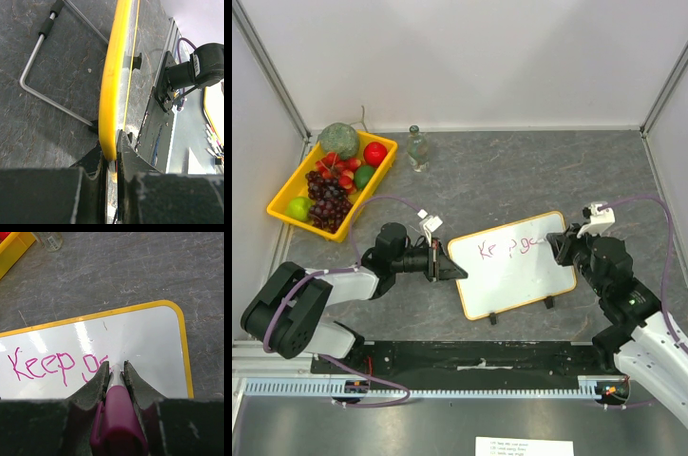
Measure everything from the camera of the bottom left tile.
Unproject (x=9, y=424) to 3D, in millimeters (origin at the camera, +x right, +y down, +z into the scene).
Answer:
(-18, 14, 33)

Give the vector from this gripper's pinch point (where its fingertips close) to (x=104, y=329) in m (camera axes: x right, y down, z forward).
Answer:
(-0.012, -0.035, 0.053)

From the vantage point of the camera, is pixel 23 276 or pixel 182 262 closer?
pixel 182 262

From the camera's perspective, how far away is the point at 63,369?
0.23 metres

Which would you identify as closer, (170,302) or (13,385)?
(170,302)

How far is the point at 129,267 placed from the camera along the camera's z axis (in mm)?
412

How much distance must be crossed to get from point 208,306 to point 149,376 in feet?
0.66

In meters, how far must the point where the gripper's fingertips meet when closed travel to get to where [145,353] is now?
0.06

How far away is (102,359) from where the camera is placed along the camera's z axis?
21.4cm

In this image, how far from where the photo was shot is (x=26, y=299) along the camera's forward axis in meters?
0.49

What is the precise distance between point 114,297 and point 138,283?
58mm

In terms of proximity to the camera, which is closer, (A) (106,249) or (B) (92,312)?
(B) (92,312)

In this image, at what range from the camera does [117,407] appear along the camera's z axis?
78mm

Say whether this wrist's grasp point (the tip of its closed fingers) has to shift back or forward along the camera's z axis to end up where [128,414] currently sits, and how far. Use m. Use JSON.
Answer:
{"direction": "back", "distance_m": 0.077}

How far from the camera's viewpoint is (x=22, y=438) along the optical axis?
1.22 inches

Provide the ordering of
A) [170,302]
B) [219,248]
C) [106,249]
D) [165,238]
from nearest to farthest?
[170,302] → [219,248] → [165,238] → [106,249]

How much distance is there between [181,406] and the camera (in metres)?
0.03

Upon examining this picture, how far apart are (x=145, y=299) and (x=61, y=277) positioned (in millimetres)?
239

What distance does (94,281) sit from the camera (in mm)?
431

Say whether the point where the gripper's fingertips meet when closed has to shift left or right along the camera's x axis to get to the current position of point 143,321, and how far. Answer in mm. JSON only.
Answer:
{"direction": "right", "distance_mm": 29}

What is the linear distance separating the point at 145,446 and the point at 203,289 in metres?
0.35

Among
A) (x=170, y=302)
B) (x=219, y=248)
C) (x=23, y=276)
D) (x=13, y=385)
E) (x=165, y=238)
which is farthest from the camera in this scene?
(x=23, y=276)

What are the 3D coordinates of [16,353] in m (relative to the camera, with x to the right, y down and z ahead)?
(-0.125, 0.012, 0.244)

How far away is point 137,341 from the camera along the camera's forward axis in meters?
0.20

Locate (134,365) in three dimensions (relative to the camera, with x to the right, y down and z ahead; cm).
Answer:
(2.6, 2.5, 20.6)

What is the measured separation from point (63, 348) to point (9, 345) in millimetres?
78

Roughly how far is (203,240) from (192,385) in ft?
1.01
